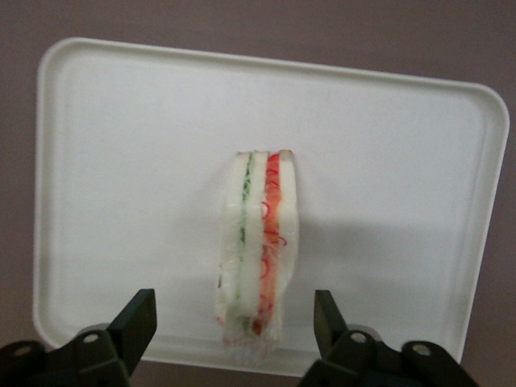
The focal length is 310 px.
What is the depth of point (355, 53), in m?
0.25
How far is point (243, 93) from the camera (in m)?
0.26
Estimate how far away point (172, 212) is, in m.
0.27
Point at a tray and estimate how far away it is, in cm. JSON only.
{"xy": [143, 125], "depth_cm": 26.2}
